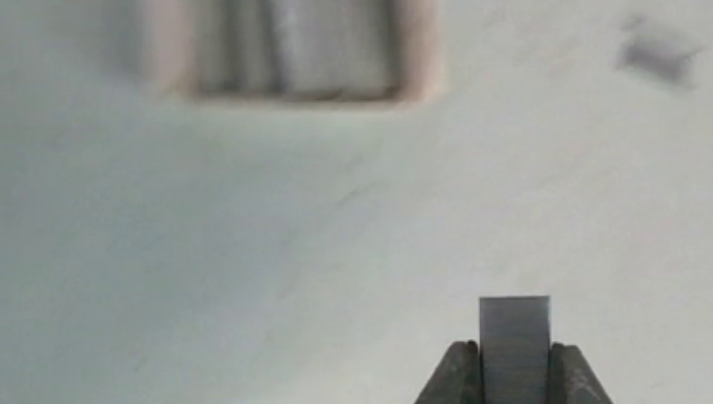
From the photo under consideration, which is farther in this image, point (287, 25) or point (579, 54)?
point (579, 54)

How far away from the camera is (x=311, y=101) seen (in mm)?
193

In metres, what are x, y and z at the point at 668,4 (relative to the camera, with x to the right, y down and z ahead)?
(0.099, -0.063, 0.249)

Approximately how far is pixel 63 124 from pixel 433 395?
0.335ft

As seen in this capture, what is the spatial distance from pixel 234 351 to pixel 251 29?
0.07 m

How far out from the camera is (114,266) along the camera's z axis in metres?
0.18

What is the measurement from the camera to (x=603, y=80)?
0.24 m

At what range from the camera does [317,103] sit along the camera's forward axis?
7.62 inches

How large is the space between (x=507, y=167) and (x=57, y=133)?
0.11 metres

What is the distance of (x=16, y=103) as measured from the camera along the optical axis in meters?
0.18

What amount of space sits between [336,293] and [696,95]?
13.9 cm

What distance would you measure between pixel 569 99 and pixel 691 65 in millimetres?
53

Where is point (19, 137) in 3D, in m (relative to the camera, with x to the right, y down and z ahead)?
(-0.064, -0.012, 0.176)

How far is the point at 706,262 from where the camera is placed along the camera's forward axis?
0.26 meters

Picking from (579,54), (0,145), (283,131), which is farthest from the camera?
(579,54)

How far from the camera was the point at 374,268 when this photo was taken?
20.6 centimetres

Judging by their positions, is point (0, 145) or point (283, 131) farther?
point (283, 131)

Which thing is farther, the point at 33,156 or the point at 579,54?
the point at 579,54

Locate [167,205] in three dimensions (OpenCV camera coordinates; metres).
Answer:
(-0.039, 0.001, 0.186)

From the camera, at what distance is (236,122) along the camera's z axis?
193 millimetres

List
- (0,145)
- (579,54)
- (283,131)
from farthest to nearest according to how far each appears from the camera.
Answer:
1. (579,54)
2. (283,131)
3. (0,145)

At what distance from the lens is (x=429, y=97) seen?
209 millimetres

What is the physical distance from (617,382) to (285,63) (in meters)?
0.14
